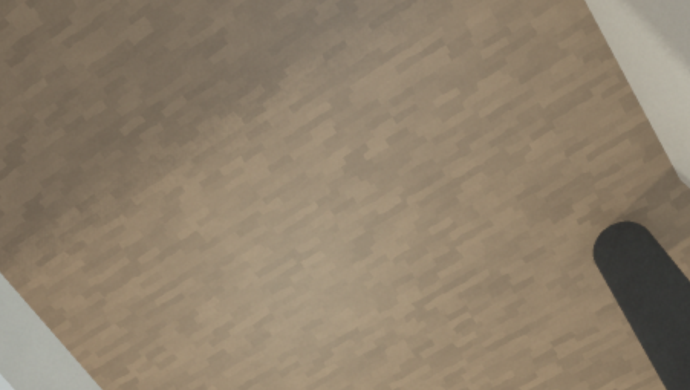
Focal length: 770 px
Q: Depth reading at the spot at pixel (305, 39)? Measure in millimeters. Reply in plain English.
A: Looks like 1047 mm.
Q: Less than 670 mm from the camera: is that where the spot at pixel (81, 305) is?
A: No.
Q: Give the depth of the spot at pixel (597, 224) relative to the camera. Measure in millimeters. Reply in plain English.
A: I'd estimate 1085 mm.
Q: What distance is the spot at pixel (594, 181) from the camera at? Measure in millimeters. Reply in plain English.
A: The camera is 1067 mm from the spot at pixel (594, 181).
